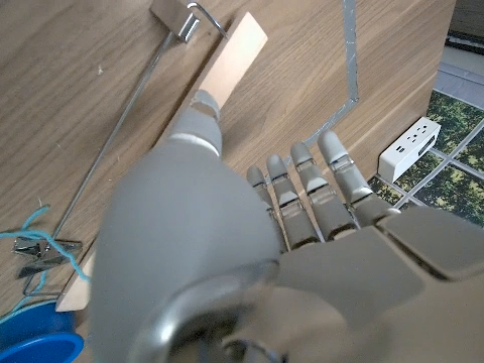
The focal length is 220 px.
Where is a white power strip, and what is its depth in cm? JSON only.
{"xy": [417, 139], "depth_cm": 50.6}
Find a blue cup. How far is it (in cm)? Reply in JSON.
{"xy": [36, 338], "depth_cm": 23.0}
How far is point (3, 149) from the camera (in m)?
0.168
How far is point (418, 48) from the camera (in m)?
0.375
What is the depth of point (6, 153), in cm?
17.0
